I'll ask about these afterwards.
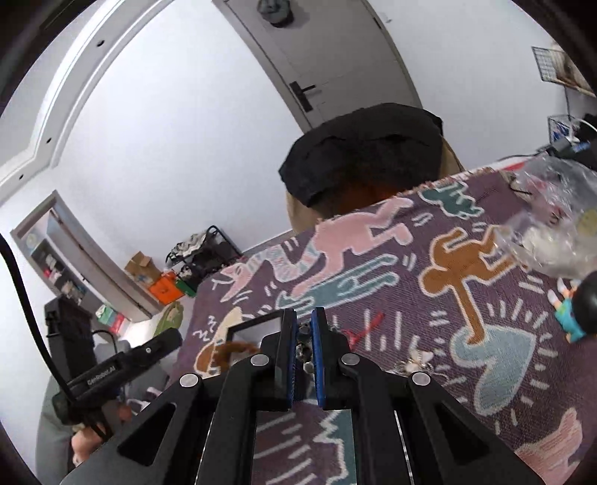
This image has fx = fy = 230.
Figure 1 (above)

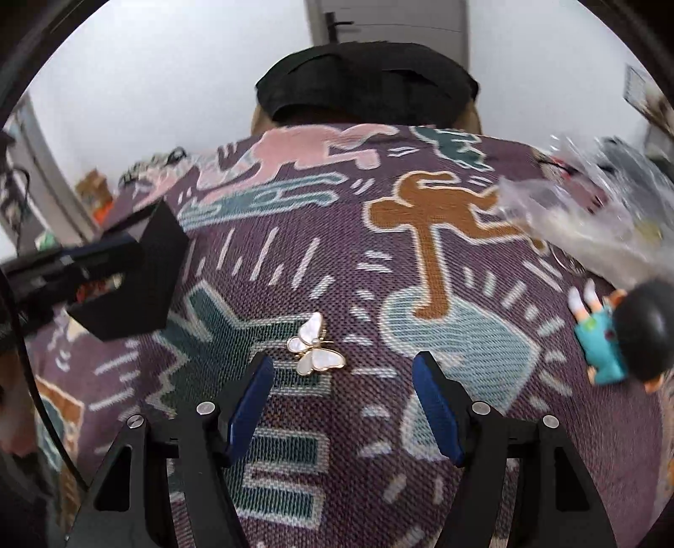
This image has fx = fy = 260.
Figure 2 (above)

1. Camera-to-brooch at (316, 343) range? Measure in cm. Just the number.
15.4
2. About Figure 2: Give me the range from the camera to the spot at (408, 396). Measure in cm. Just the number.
13.4
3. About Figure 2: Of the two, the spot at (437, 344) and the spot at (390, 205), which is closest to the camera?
spot at (437, 344)
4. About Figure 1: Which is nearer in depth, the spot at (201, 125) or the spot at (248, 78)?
spot at (248, 78)
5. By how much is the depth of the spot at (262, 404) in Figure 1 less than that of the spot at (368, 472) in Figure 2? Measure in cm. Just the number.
4.4
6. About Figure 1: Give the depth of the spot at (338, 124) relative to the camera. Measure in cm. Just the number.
57.4
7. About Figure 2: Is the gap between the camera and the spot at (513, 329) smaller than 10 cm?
Nope
